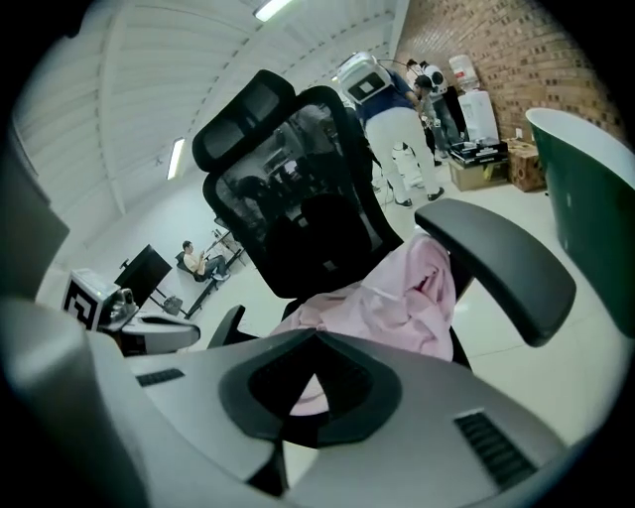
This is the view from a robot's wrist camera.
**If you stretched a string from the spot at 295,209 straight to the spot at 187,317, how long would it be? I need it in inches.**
Approximately 153 inches.

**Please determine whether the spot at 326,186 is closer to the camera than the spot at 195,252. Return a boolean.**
True

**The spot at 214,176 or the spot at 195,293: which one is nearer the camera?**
The spot at 214,176.

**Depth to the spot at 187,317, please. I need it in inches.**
Approximately 101 inches.

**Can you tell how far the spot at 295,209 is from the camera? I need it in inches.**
Approximately 17 inches.

